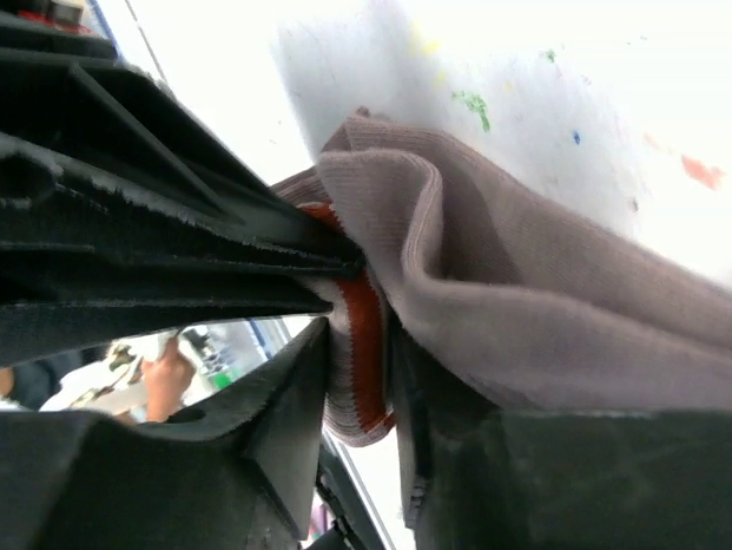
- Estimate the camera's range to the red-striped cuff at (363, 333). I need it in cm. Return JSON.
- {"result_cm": 13}
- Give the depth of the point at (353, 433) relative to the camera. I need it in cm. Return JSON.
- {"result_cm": 13}
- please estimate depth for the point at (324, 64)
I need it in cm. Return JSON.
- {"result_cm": 12}
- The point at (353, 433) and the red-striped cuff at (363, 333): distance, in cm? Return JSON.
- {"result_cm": 3}
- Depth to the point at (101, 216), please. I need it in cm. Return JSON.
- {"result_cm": 8}
